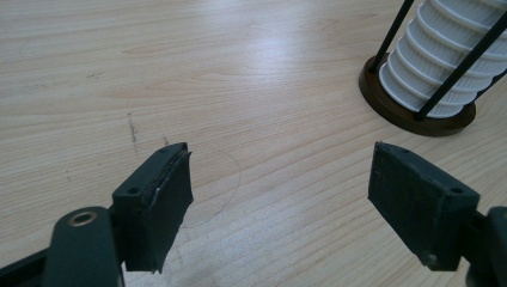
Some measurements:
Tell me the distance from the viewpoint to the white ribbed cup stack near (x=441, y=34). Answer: Approximately 18.1 centimeters
